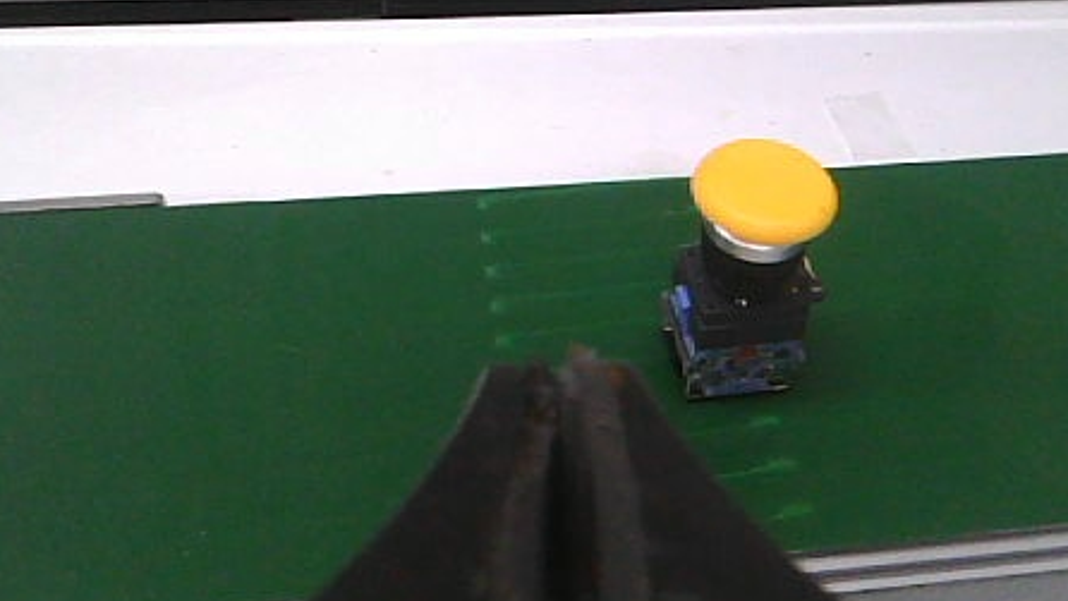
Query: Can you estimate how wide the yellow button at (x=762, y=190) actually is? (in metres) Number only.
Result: 0.038
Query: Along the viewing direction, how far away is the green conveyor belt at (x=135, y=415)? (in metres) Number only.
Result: 0.333
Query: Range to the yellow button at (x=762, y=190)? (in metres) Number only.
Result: 0.310
